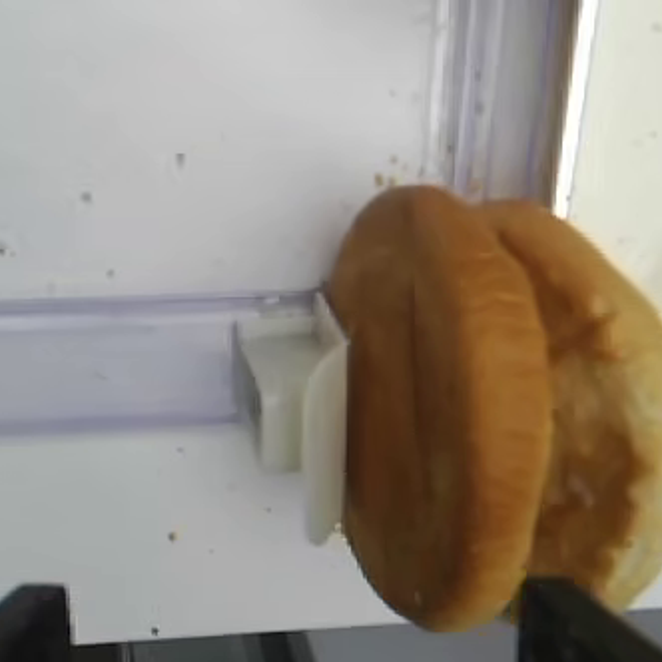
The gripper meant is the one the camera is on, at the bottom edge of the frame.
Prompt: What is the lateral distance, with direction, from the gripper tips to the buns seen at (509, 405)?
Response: right: 3.4cm

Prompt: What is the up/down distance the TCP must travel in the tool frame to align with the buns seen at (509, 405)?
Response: up: 1.7cm

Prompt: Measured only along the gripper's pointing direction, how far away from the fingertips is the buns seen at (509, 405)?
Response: 4.2cm

